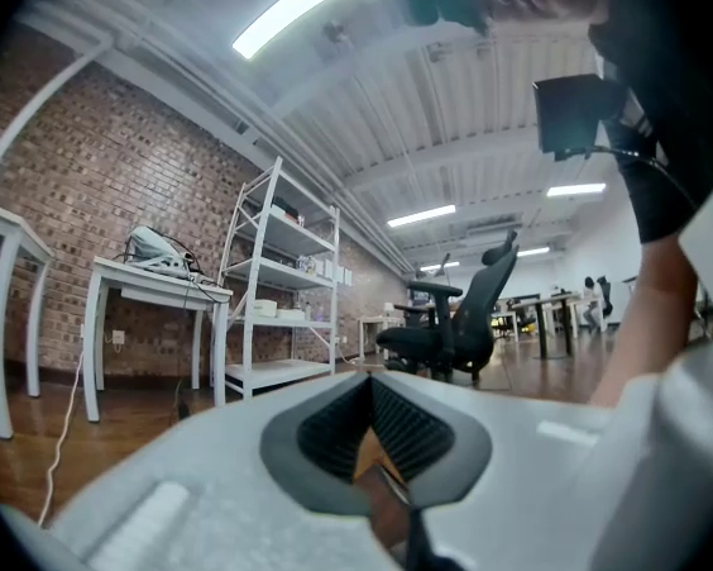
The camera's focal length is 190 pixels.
### Estimate how far from the lens pixel column 499, row 219 is.
(a) 3.68 metres (b) 6.47 metres
(a) 3.68 metres

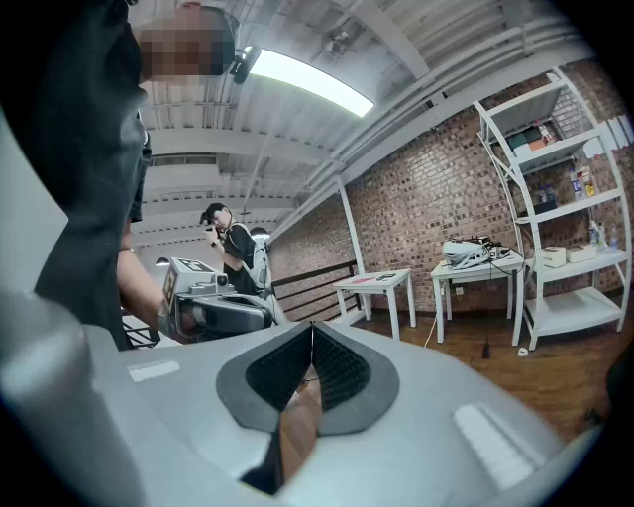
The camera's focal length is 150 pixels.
### Estimate how far from the lens pixel column 430, row 236 is.
(a) 2.89 metres (b) 1.54 metres
(b) 1.54 metres

